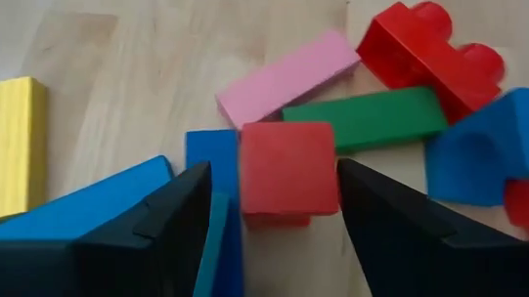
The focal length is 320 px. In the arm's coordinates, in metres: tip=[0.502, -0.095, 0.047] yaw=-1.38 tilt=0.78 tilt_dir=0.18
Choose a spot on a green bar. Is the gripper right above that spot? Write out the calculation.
Green bar: pixel (368, 119)
Going straight down, the gripper lands at: (272, 179)
Gap right in the picture ≈ 0.050 m
Gap up in the picture ≈ 0.036 m
Picture right, in the arm's axes = (cos(yaw), sin(yaw)) = (cos(-1.38), sin(-1.38)) = (0.190, -0.982)
Picture up, in the arm's axes = (-sin(yaw), cos(yaw)) = (0.982, 0.190)
Move = gap right · picture right + gap up · picture up = 0.050 · (0.190, -0.982) + 0.036 · (0.982, 0.190) = (0.045, -0.042) m
Goal = tip + move = (0.502, -0.095) + (0.045, -0.042) = (0.547, -0.137) m
Length of the move = √(0.045² + (-0.042)²) = 0.062 m
Lined up (within 0.02 m)? 0.062 ≥ 0.02, so no
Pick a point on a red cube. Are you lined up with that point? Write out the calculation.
Red cube: pixel (288, 168)
Going straight down, the gripper lands at: (272, 179)
Gap right in the picture ≈ 0.004 m
Gap up in the picture ≈ 0.000 m
Picture right, in the arm's axes = (cos(yaw), sin(yaw)) = (cos(-1.38), sin(-1.38)) = (0.190, -0.982)
Picture up, in the arm's axes = (-sin(yaw), cos(yaw)) = (0.982, 0.190)
Move = gap right · picture right + gap up · picture up = 0.004 · (0.190, -0.982) + 0.000 · (0.982, 0.190) = (0.001, -0.004) m
Goal = tip + move = (0.502, -0.095) + (0.001, -0.004) = (0.503, -0.099) m
Length of the move = √(0.001² + (-0.004)²) = 0.004 m
Lined up (within 0.02 m)? 0.004 < 0.02, so yes
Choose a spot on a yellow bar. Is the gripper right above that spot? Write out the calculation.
Yellow bar: pixel (11, 146)
Going straight down, the gripper lands at: (272, 179)
Gap right in the picture ≈ -0.121 m
Gap up in the picture ≈ 0.025 m
Picture right, in the arm's axes = (cos(yaw), sin(yaw)) = (cos(-1.38), sin(-1.38)) = (0.190, -0.982)
Picture up, in the arm's axes = (-sin(yaw), cos(yaw)) = (0.982, 0.190)
Move = gap right · picture right + gap up · picture up = -0.121 · (0.190, -0.982) + 0.025 · (0.982, 0.190) = (0.002, 0.124) m
Goal = tip + move = (0.502, -0.095) + (0.002, 0.124) = (0.504, 0.029) m
Length of the move = √(0.002² + 0.124²) = 0.124 m
Lined up (within 0.02 m)? 0.124 ≥ 0.02, so no
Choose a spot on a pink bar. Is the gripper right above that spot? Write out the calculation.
Pink bar: pixel (288, 77)
Going straight down, the gripper lands at: (272, 179)
Gap right in the picture ≈ 0.014 m
Gap up in the picture ≈ 0.060 m
Picture right, in the arm's axes = (cos(yaw), sin(yaw)) = (cos(-1.38), sin(-1.38)) = (0.190, -0.982)
Picture up, in the arm's axes = (-sin(yaw), cos(yaw)) = (0.982, 0.190)
Move = gap right · picture right + gap up · picture up = 0.014 · (0.190, -0.982) + 0.060 · (0.982, 0.190) = (0.062, -0.002) m
Goal = tip + move = (0.502, -0.095) + (0.062, -0.002) = (0.564, -0.097) m
Length of the move = √(0.062² + (-0.002)²) = 0.062 m
Lined up (within 0.02 m)? 0.062 ≥ 0.02, so no
